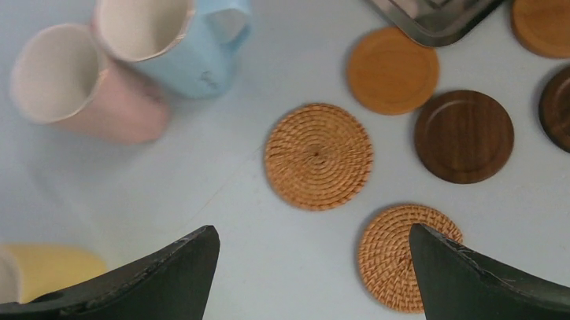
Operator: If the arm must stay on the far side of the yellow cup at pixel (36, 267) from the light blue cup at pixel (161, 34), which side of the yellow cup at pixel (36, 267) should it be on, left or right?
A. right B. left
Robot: B. left
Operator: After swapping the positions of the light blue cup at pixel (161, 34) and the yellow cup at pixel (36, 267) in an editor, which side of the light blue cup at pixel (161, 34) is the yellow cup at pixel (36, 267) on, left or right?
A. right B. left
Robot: A. right
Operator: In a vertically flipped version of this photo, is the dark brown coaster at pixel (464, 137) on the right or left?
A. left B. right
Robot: B. right
